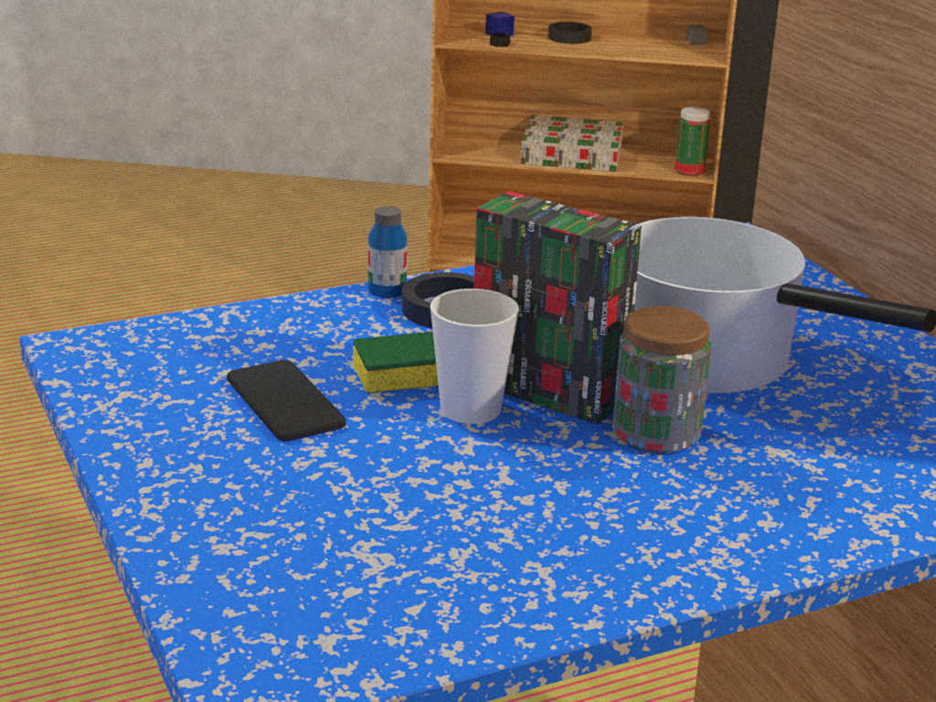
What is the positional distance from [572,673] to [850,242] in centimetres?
83.4

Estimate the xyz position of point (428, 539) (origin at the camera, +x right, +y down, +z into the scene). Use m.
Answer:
(-0.034, 0.163, 1.336)

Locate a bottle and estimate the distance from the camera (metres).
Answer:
(387, 253), 1.751 metres

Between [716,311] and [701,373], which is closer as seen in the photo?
[701,373]

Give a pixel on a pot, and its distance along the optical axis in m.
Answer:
(748, 315), 1.557 m

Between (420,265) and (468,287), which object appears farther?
(420,265)

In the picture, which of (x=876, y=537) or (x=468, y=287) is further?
(x=468, y=287)

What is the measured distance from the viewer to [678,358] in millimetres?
1432

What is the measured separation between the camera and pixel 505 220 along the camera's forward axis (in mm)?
1497

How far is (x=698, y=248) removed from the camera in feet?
5.674

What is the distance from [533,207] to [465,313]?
0.411 feet

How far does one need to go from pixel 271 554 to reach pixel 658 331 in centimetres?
41.5

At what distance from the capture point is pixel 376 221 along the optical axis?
5.741 feet

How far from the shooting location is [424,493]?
1404mm

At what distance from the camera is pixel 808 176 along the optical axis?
1910 millimetres

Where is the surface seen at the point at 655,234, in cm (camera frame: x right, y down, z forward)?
(20.7, -12.9, 171.1)

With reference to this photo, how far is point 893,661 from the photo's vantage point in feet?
6.279

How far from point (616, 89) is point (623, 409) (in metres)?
2.069

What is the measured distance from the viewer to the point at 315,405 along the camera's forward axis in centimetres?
152.7
